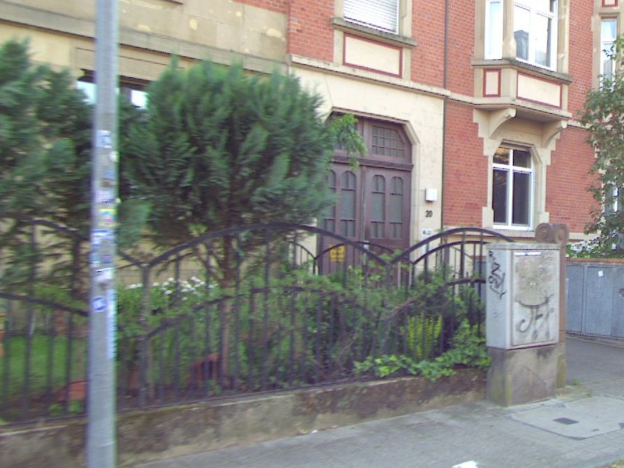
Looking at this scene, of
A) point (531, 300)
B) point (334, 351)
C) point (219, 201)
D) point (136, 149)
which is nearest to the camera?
point (136, 149)

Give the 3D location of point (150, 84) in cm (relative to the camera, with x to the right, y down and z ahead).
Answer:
(-110, -101, 513)

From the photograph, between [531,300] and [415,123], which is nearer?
[531,300]

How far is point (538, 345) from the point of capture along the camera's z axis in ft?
20.9

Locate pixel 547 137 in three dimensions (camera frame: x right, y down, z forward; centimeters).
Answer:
(562, -225, 1571)

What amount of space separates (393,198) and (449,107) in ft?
7.57

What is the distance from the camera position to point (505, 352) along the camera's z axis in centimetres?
629

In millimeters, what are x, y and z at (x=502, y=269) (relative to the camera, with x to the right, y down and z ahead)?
(1801, 321, 6289)

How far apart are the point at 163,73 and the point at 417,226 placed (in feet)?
30.4

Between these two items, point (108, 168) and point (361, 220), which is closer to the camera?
point (108, 168)

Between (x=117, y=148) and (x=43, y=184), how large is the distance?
517 mm

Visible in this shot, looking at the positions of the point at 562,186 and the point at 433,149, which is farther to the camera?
the point at 562,186

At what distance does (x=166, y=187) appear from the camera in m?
5.45

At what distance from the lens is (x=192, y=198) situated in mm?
5555

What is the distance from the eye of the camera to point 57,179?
4722 mm

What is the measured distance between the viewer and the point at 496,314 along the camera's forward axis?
636 cm

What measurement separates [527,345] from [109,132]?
4083 millimetres

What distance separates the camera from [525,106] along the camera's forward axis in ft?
47.9

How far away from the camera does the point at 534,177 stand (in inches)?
629

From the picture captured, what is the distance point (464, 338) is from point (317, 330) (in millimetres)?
1484

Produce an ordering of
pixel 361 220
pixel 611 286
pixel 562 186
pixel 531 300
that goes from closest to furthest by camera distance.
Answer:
pixel 531 300 < pixel 611 286 < pixel 361 220 < pixel 562 186

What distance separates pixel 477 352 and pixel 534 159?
10685mm

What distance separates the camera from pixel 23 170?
4468 mm
